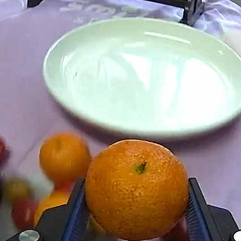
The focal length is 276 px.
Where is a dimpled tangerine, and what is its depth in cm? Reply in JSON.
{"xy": [137, 189], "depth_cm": 9.7}
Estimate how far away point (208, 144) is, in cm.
28.0
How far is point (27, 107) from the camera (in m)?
0.30
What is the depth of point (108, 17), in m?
0.48
